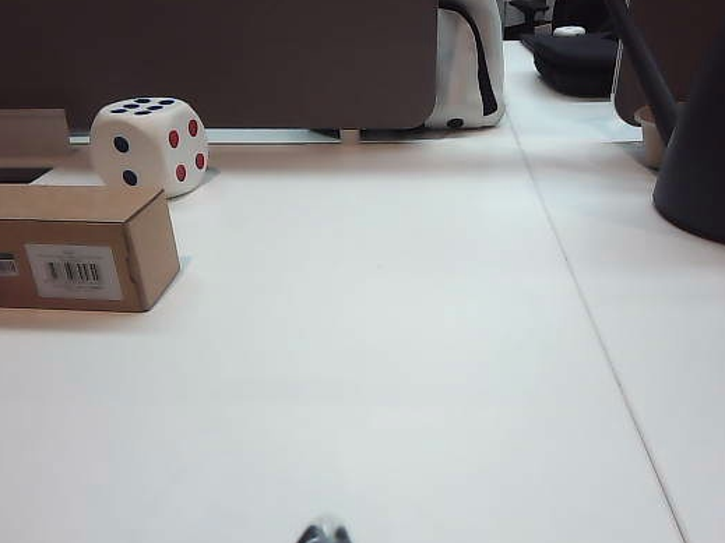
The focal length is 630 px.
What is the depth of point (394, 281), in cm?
47.0
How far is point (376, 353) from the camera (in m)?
0.39
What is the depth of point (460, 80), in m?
0.77
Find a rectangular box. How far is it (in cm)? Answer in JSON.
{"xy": [46, 247], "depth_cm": 42.1}
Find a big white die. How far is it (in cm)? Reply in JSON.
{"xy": [148, 140], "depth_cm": 58.0}
